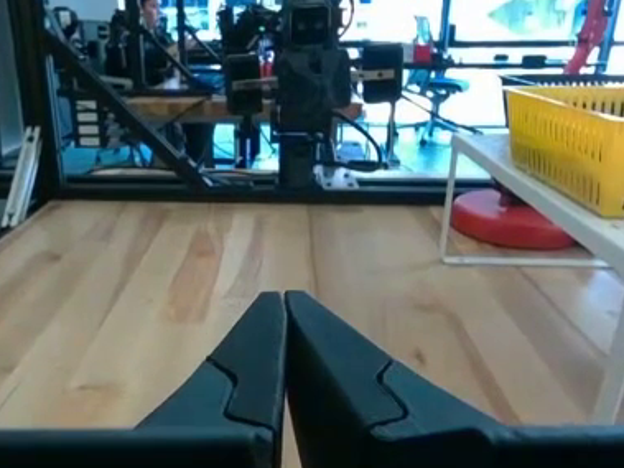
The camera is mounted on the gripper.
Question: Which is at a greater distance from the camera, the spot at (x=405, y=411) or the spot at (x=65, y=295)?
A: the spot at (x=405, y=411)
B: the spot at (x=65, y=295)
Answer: B

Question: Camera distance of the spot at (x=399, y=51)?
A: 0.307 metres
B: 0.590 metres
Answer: B

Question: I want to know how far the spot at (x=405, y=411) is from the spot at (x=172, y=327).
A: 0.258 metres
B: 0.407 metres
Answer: B

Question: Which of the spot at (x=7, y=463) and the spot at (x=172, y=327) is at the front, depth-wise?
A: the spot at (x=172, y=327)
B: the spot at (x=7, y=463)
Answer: B

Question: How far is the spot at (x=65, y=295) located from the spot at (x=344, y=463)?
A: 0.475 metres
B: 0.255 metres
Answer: A

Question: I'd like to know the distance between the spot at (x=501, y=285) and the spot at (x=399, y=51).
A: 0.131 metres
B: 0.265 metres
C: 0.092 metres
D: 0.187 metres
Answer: B

